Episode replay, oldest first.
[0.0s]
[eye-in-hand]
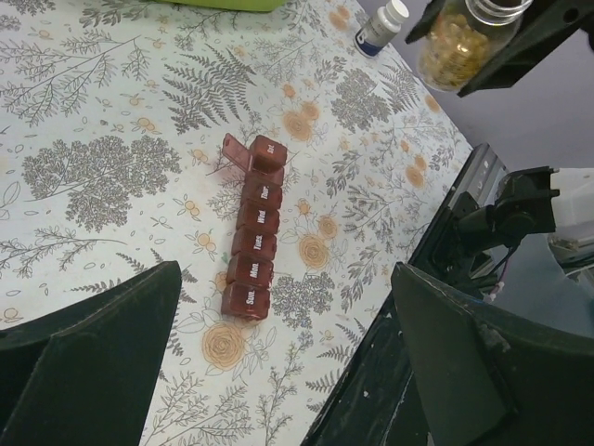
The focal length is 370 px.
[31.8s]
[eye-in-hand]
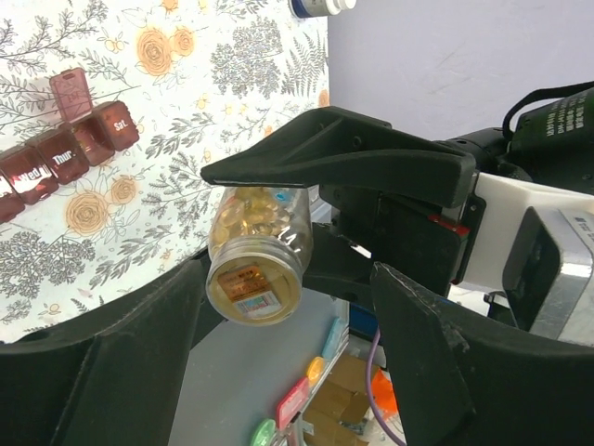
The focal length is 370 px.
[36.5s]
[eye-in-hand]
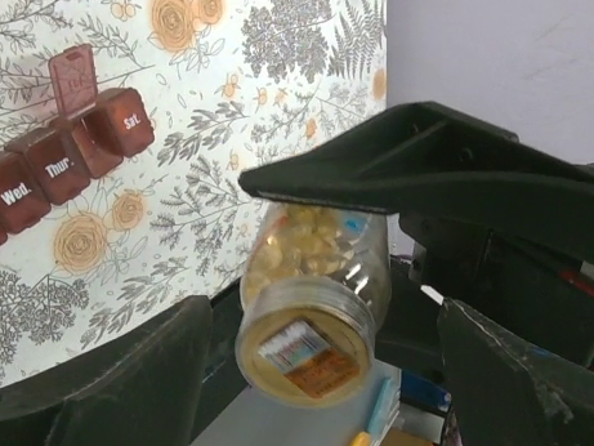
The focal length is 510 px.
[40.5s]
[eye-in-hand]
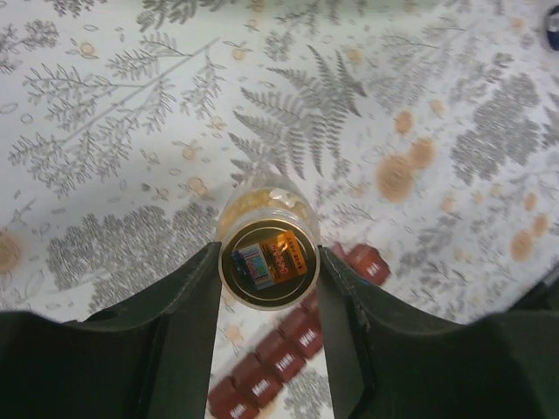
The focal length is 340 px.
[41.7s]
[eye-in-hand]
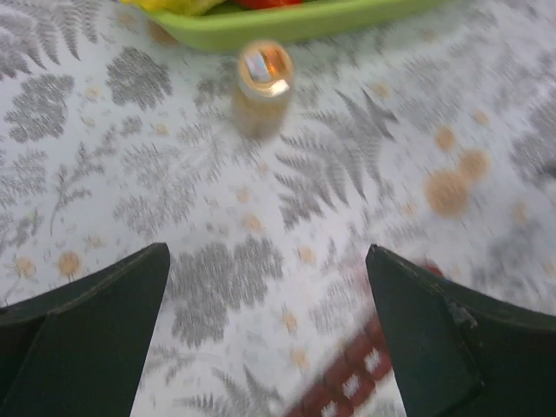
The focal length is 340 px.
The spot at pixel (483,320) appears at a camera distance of 3in.
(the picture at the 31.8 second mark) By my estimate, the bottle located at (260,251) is 6in from the camera.
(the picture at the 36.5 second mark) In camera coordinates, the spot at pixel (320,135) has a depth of 23in.
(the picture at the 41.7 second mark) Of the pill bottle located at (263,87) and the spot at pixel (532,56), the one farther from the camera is the spot at pixel (532,56).
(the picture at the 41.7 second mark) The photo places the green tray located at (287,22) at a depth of 10in.
